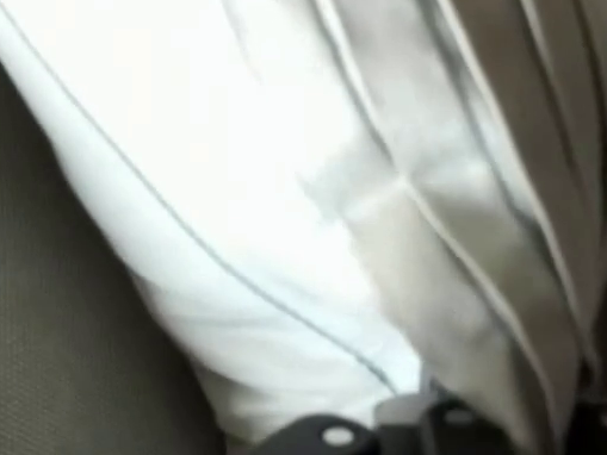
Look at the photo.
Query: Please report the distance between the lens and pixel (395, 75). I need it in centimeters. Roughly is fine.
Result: 13 centimeters.
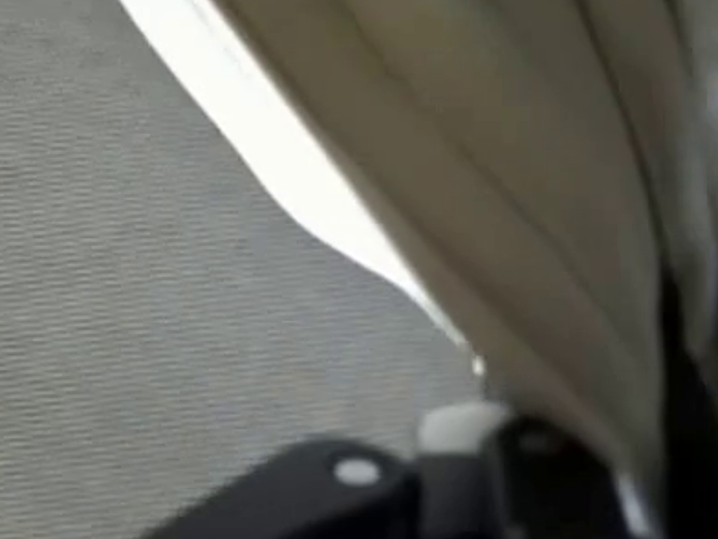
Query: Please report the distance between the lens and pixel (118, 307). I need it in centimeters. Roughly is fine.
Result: 24 centimeters.
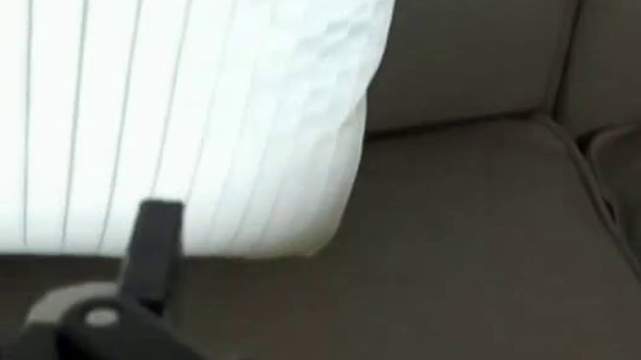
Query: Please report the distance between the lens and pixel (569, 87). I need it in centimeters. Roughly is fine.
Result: 51 centimeters.
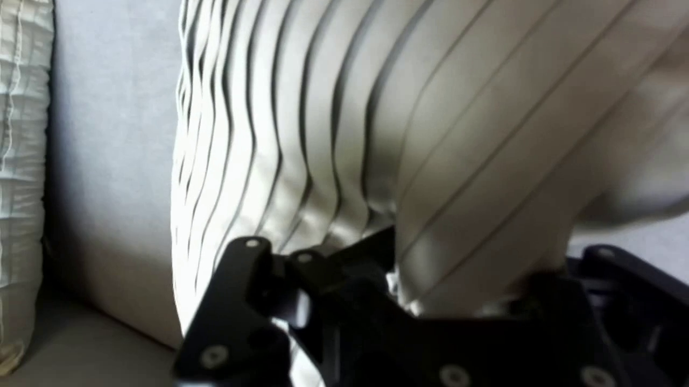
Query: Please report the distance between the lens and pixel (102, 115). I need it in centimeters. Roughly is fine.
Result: 42 centimeters.
